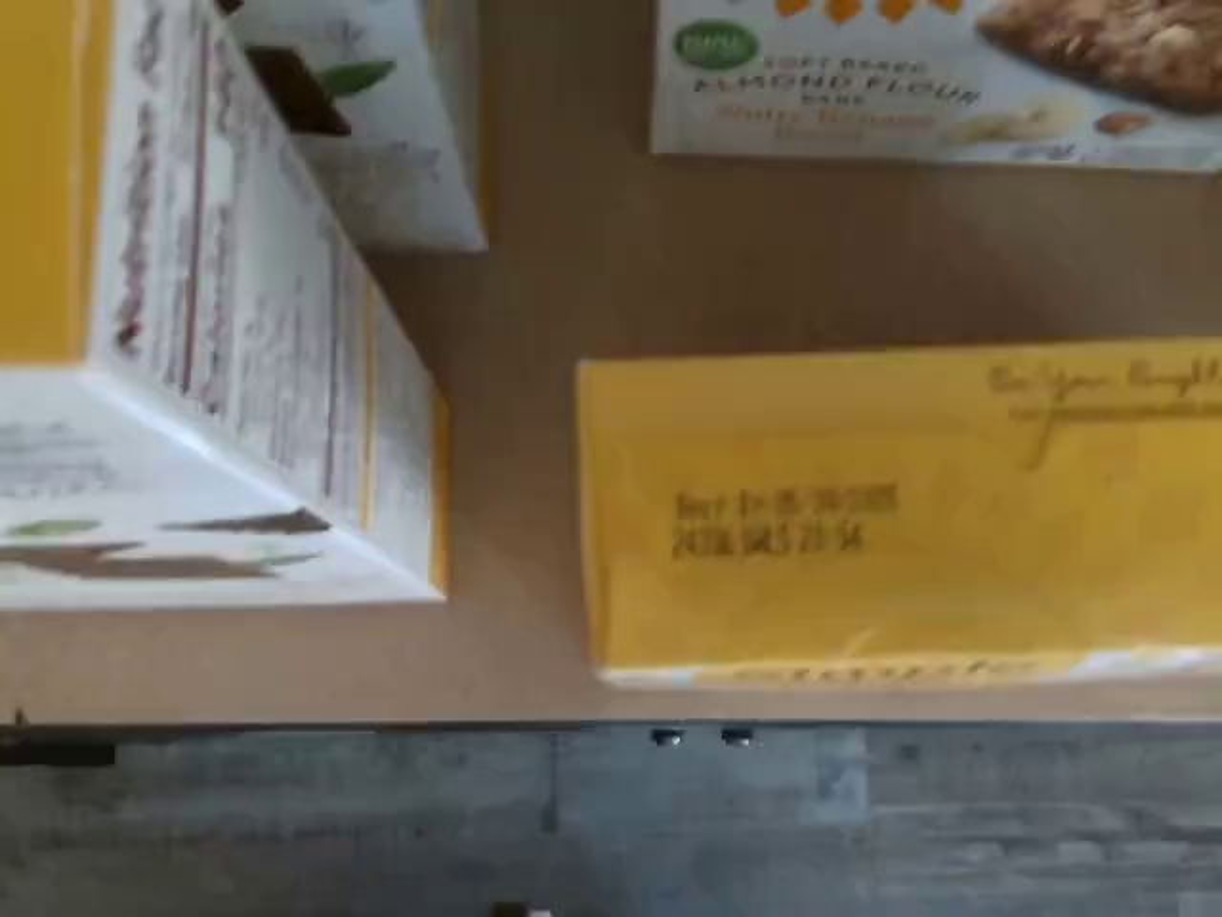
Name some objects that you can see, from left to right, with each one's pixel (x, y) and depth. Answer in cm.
- white and yellow box: [209, 398], 12.9 cm
- white and yellow box: [382, 98], 23.2 cm
- yellow box: [969, 516], 15.9 cm
- white and yellow box: [1070, 83], 27.9 cm

